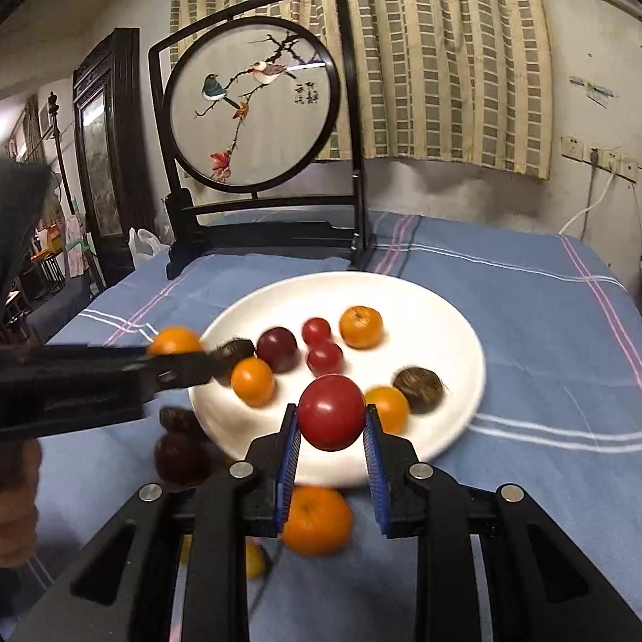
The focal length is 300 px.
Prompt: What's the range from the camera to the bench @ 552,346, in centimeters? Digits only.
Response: 27.1

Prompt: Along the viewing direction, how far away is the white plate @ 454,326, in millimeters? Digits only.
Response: 274

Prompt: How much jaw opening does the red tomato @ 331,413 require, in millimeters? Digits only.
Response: 25

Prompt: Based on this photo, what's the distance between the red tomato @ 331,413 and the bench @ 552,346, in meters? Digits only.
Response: 0.294

